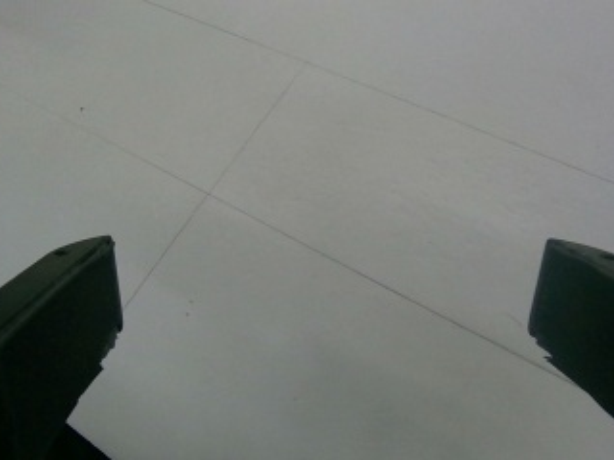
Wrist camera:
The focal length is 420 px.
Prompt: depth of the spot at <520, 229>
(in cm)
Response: roughly 18.6cm

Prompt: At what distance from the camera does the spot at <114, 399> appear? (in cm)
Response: roughly 15.9cm

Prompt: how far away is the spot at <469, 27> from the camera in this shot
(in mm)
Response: roughly 234mm

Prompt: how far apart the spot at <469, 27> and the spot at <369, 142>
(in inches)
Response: roughly 3.8in

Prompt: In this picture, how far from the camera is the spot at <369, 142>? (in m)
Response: roughly 0.205m

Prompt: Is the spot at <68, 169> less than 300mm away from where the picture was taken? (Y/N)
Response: Y

